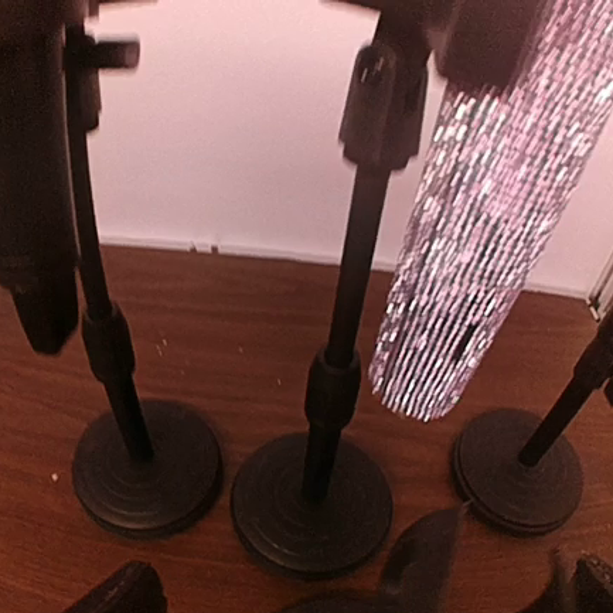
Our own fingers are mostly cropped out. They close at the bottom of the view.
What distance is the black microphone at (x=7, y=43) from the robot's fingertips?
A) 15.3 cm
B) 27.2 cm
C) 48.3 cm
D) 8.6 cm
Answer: A
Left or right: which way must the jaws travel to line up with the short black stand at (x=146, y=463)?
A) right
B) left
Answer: B
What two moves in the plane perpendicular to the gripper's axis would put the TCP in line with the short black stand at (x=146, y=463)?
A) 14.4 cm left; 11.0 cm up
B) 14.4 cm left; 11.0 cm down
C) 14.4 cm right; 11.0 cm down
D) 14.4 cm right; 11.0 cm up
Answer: B
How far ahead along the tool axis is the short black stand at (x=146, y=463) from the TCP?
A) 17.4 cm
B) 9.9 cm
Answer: A
